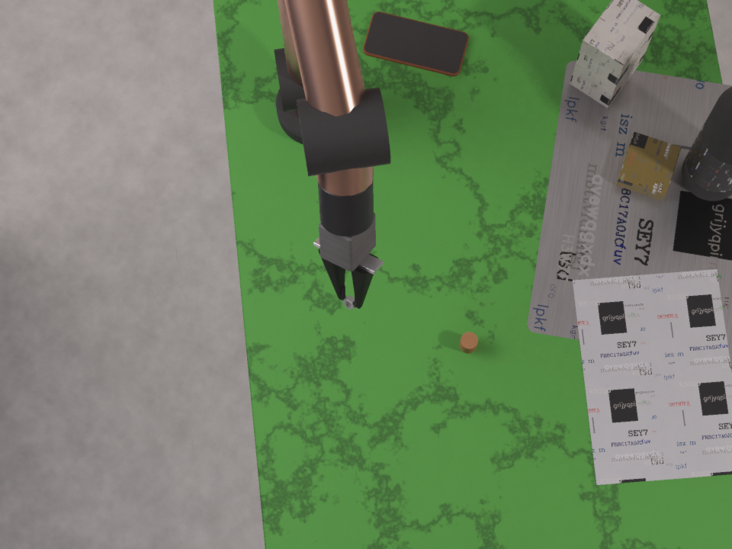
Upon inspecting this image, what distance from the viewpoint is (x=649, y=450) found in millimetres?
2152

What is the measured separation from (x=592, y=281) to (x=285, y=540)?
57.5 cm

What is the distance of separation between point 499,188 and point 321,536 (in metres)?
0.568

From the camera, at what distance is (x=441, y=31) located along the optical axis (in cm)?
231.8

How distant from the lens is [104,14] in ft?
10.692

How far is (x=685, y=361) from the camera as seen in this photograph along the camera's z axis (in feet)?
7.171

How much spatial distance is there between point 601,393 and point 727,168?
36.0 cm

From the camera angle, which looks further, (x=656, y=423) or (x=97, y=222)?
(x=97, y=222)

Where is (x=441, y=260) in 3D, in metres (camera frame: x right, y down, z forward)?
(0.110, -0.020, 2.230)

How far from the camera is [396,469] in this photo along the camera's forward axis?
2149 mm

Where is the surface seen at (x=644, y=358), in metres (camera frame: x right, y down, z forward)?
(0.397, 0.120, 2.187)

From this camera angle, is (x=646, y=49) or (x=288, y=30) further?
(x=646, y=49)

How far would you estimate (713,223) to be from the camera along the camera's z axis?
7.353 ft

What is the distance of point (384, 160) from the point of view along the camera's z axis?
1.743 meters

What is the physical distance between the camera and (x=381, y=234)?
2.241 metres

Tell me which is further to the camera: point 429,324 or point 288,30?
point 429,324

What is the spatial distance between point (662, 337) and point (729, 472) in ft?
0.691
